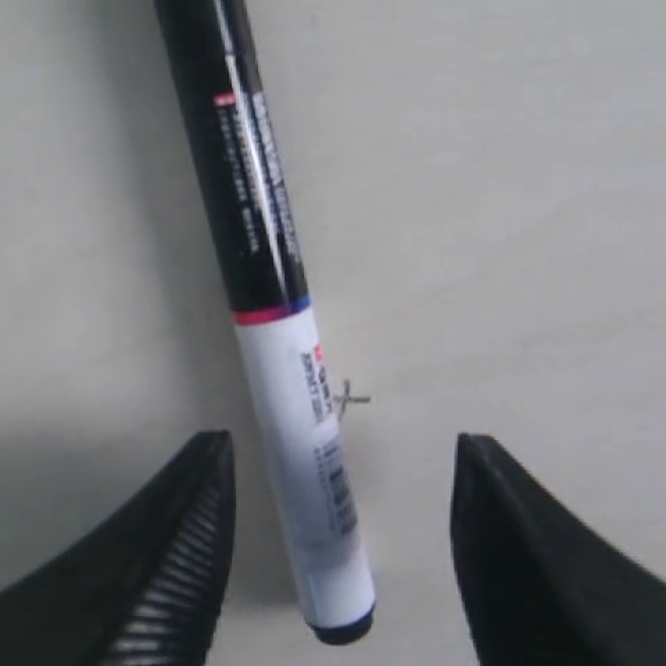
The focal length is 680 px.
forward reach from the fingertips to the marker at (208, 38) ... 15 mm
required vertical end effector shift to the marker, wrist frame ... up by 73 mm
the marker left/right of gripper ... left
